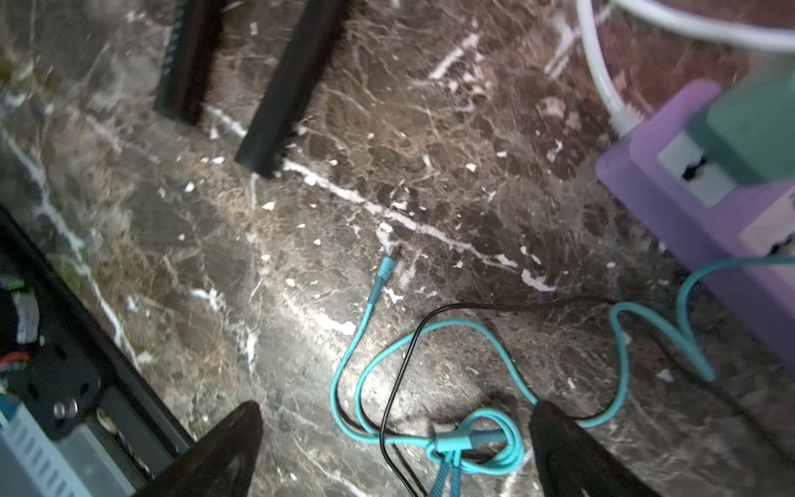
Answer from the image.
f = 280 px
| lateral correction for the purple power strip | right |
| the purple power strip distance to camera (cm) | 13 |
| the purple power strip offset above or below gripper aim (wrist camera) (cm) | 4 up |
